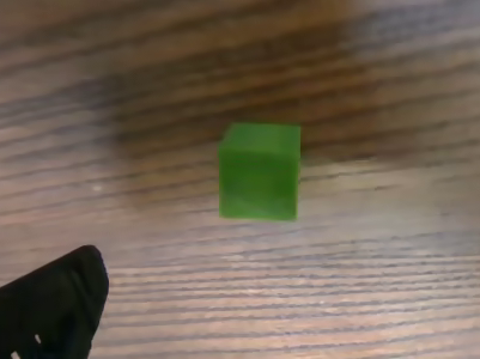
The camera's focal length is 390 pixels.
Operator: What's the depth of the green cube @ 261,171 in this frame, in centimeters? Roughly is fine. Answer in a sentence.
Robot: The camera sees the green cube @ 261,171 at a depth of 13 cm.
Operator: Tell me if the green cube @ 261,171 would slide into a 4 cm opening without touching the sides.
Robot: Yes
